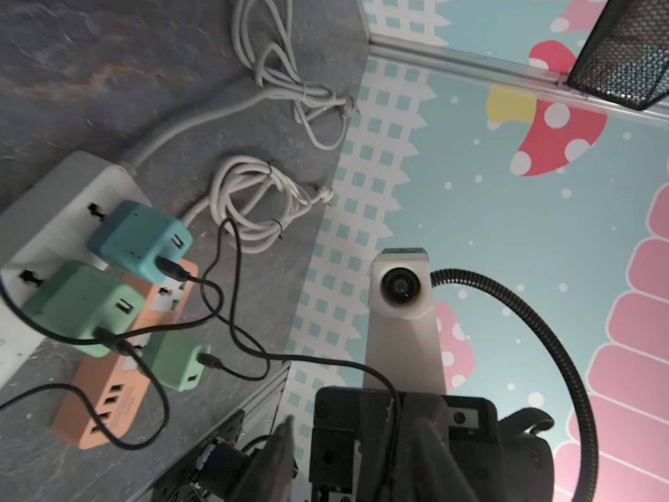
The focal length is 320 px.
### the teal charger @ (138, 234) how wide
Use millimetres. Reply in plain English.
Approximately 51 mm.

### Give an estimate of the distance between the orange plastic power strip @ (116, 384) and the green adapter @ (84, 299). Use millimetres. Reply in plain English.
Somewhere around 128 mm.

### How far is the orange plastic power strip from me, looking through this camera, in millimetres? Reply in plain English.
About 271 mm from the camera.

